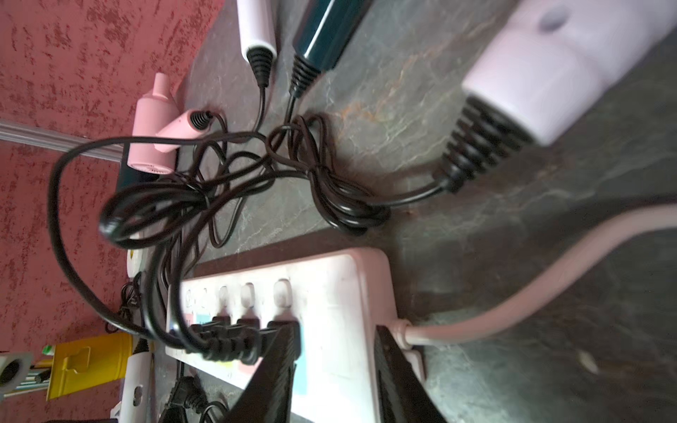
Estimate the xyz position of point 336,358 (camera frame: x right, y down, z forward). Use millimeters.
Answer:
(1, 67, 113)

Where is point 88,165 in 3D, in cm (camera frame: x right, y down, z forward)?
(-69.2, -11.0, 66.8)

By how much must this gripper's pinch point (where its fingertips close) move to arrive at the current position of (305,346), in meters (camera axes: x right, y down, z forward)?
(-0.016, 0.019, 0.032)

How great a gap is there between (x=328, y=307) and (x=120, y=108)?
0.738 metres

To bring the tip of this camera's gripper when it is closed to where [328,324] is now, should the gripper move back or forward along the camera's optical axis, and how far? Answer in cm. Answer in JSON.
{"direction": "forward", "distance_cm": 2.3}

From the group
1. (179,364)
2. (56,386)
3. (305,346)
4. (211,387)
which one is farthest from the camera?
(56,386)

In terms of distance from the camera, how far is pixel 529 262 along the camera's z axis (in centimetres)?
9.3

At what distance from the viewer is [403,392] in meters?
0.063

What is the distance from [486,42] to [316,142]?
0.381ft

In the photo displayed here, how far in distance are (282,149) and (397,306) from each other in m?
0.153

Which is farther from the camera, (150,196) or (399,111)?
(399,111)

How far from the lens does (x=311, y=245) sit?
17.7 centimetres

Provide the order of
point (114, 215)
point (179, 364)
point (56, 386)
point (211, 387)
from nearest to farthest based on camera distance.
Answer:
point (114, 215)
point (211, 387)
point (179, 364)
point (56, 386)

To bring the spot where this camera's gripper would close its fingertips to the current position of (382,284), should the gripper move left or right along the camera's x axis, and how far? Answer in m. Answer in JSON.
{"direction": "right", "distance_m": 0.023}

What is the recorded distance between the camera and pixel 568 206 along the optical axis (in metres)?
0.088

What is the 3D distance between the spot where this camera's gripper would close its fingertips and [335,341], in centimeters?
2.1

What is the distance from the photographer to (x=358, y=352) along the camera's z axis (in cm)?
10.5

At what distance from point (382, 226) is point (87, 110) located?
0.784 meters

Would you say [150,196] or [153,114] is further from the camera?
[153,114]

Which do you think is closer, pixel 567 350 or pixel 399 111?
pixel 567 350

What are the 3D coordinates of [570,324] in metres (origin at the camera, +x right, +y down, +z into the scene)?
(0.084, 0.039, 0.084)

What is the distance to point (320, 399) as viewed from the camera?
118 mm

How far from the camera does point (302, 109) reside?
7.94 inches

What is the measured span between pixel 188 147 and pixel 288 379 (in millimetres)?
424

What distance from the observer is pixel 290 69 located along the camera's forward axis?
0.222 meters

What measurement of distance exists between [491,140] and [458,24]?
83 millimetres

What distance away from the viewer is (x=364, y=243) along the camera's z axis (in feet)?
0.478
